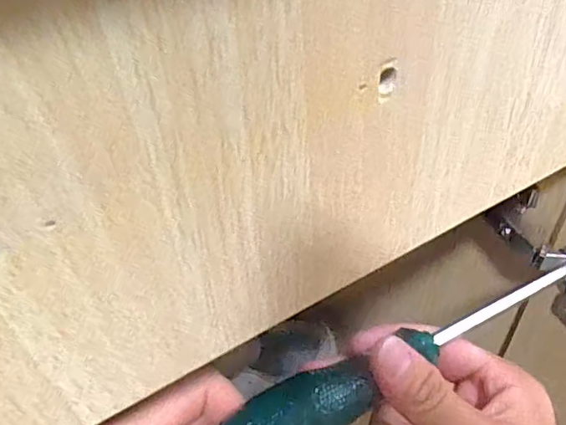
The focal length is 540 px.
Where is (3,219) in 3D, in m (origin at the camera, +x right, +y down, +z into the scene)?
(-0.051, 0.001, 0.101)

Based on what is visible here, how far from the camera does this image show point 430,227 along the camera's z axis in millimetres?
187

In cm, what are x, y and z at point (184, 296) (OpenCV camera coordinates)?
(-2.5, 2.2, 14.1)

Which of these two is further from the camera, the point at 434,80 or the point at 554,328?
the point at 554,328

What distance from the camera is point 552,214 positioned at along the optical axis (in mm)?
295

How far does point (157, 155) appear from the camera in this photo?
0.110m

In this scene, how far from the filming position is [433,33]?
0.426 feet

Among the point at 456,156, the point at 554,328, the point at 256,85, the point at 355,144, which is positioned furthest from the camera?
the point at 554,328

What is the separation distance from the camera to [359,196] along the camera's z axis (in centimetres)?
15.5

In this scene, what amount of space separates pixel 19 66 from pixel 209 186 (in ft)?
0.154

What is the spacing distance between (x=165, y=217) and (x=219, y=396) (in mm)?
127

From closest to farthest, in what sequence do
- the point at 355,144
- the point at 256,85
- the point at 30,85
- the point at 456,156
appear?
the point at 30,85
the point at 256,85
the point at 355,144
the point at 456,156

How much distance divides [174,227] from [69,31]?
50 mm

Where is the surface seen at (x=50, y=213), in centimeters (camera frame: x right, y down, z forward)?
(-4.4, 0.0, 10.5)

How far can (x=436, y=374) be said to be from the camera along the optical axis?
0.691 feet

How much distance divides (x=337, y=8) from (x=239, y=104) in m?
0.028

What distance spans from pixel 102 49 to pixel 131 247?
0.151ft

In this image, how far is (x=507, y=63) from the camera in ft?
0.500

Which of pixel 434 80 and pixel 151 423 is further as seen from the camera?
pixel 151 423

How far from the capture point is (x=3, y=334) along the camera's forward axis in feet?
0.385

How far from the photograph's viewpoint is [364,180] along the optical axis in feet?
0.497

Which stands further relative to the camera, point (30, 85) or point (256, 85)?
point (256, 85)
